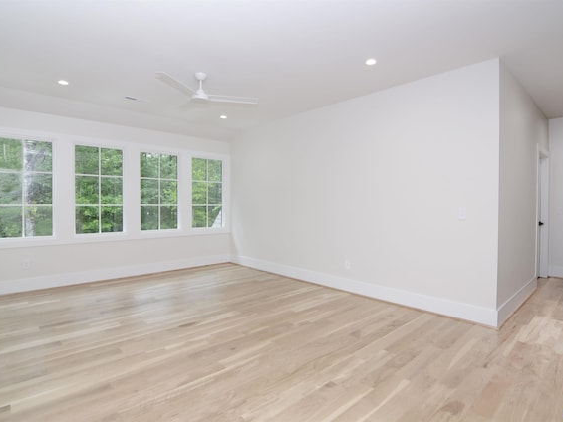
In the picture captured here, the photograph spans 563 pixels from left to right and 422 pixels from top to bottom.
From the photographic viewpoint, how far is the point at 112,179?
5.31 meters

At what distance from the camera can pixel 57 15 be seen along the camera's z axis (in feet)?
8.05

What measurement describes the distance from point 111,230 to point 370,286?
4.28m

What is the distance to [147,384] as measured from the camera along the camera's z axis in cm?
218

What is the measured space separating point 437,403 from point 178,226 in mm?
5195

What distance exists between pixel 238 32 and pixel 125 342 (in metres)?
2.93

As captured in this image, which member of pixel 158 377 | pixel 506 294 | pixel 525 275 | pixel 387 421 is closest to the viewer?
pixel 387 421

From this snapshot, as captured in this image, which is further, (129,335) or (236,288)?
(236,288)

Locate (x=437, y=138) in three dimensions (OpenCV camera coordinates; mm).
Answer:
(1778, -823, 3636)

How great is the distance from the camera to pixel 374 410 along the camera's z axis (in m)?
1.94

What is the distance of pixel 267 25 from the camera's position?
2.61m

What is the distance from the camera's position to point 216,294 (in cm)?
441

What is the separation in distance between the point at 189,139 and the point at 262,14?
410 cm

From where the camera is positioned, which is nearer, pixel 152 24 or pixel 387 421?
pixel 387 421

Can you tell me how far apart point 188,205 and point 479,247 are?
4.89 metres

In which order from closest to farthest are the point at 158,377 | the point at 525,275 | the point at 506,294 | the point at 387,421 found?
the point at 387,421 < the point at 158,377 < the point at 506,294 < the point at 525,275

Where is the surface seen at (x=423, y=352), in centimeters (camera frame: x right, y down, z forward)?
(120, 120, 269)

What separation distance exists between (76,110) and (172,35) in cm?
285

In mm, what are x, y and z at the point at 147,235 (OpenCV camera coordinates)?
(-2412, 439, 5649)

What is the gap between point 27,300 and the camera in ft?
13.3

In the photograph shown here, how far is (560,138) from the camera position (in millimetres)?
5353

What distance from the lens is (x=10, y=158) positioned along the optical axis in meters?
4.40

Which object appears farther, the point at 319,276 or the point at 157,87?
the point at 319,276
